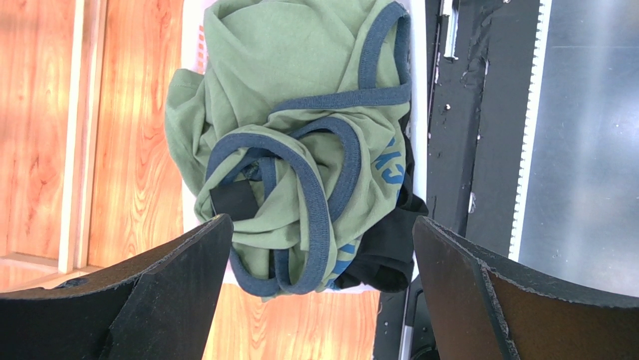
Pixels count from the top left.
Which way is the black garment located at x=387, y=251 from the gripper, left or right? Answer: For the black garment located at x=387, y=251, it's right.
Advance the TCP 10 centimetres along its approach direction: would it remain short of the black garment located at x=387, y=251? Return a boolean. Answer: False
